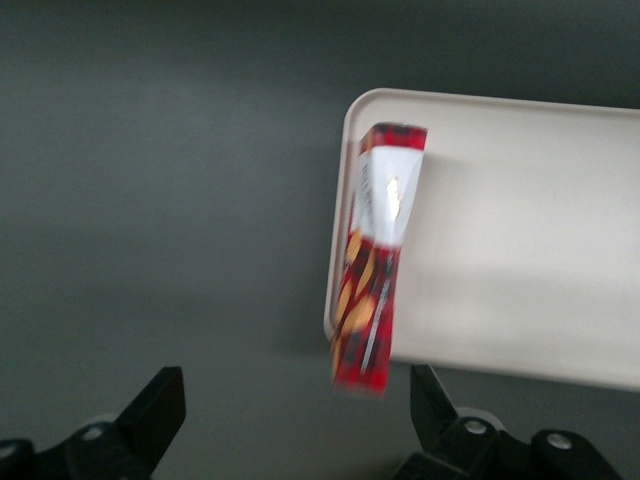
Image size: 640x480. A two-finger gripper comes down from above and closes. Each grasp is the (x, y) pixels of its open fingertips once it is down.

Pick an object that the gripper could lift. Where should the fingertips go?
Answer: [[339, 237], [428, 242]]

